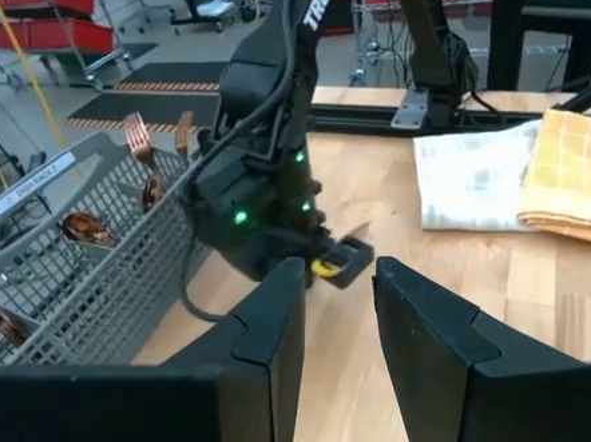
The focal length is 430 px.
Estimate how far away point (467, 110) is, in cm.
74.0
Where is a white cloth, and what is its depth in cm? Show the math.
Position in the image: (471, 163)
Endpoints: (417, 175), (523, 175)
Span in pixels = 523 - 417 = 106 px
Actual span ≈ 13.6 cm
Depth = focal length × actual span / span in pixels = 430 × 13.6 / 106 = 55.2 cm
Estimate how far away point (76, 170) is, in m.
0.516
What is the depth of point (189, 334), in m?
0.513
